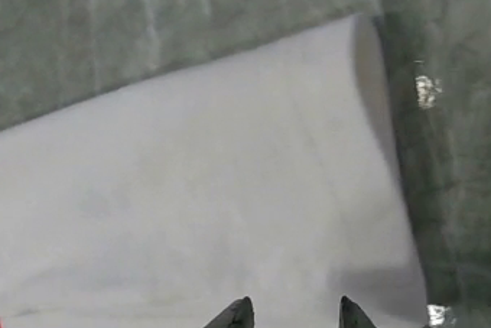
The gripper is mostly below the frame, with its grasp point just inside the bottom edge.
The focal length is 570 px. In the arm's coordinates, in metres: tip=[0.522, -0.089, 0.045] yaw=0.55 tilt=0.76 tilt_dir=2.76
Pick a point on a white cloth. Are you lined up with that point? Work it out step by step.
White cloth: at (103, 224)
Going straight down, the gripper lands at: (337, 285)
Error right in the picture ≈ -0.103 m
Error up in the picture ≈ 0.004 m
Picture right, in the arm's axes = (cos(yaw), sin(yaw)) = (cos(0.55), sin(0.55)) = (0.853, 0.523)
Picture up, in the arm's axes = (-sin(yaw), cos(yaw)) = (-0.523, 0.853)
Move = error right · picture right + error up · picture up = -0.103 · (0.853, 0.523) + 0.004 · (-0.523, 0.853) = (-0.090, -0.050) m
Goal = tip + move = (0.522, -0.089) + (-0.090, -0.050) = (0.432, -0.139) m
Length of the move = √((-0.090)² + (-0.050)²) = 0.103 m
Lined up (within 0.02 m)? 0.103 ≥ 0.02, so no
